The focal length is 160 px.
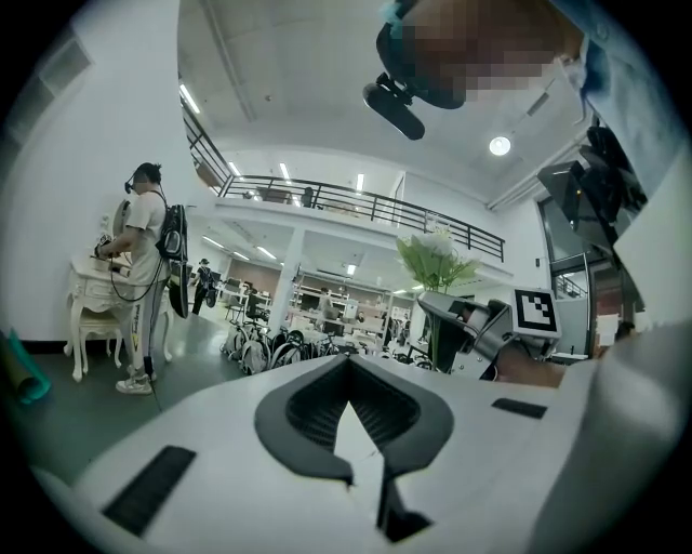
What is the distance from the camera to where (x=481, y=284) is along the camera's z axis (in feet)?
12.546

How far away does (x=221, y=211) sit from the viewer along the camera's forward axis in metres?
3.162

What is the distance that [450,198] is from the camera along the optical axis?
375.1cm

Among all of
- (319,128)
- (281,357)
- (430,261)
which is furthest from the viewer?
(319,128)

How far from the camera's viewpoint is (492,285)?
11.760 feet

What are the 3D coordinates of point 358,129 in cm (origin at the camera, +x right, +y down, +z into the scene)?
(32.3, -387.5, 341.8)

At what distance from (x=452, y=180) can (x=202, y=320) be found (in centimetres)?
700.1

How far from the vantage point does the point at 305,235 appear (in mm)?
3439

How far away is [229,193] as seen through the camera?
344.5cm

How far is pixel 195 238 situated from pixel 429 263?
21.826 ft

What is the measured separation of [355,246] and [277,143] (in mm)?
3726

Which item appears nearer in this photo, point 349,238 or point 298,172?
point 349,238

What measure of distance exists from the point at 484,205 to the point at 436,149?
7.060ft

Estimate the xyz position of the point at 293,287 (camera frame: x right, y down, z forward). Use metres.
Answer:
(-1.022, 0.199, 3.096)

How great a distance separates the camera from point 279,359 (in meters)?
1.691

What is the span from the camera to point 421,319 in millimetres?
6005

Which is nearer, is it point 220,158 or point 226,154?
point 220,158
